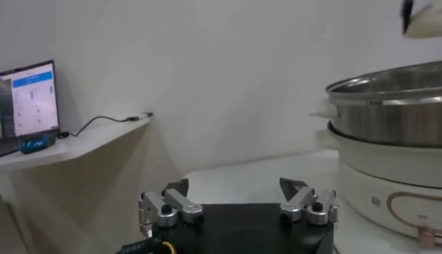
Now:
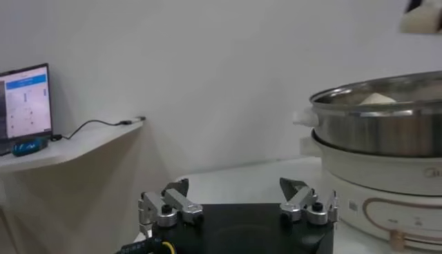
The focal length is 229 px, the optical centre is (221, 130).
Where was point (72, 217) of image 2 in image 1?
[81, 215]
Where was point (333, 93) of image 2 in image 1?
[350, 83]
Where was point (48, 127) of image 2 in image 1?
[55, 124]
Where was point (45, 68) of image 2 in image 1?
[50, 65]
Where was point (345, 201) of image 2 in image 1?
[367, 196]
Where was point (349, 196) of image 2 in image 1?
[371, 190]
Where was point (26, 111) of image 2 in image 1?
[33, 109]
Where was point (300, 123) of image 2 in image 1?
[316, 114]
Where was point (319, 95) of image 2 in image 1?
[336, 85]
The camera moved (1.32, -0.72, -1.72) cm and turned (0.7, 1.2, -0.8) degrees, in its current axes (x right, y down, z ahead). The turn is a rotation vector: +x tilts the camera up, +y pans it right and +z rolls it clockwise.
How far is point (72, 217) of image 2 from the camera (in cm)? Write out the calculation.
Same point in image 1: (81, 215)
Lens distortion: small
With the camera's turn undone = (81, 215) rotated by (-0.7, -1.2, 0.8) degrees = (72, 217)
Shift in x = 72 - 72 = 0 px, too small to triangulate
Estimated depth: about 91.5 cm
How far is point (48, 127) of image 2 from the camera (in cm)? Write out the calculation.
Same point in image 1: (55, 124)
Lens distortion: small
With the camera's turn undone = (55, 124) rotated by (-0.7, -1.2, 0.8) degrees = (48, 124)
Shift in y = 124 - 127 = -3 px, too small to triangulate
Estimated depth: about 75.0 cm
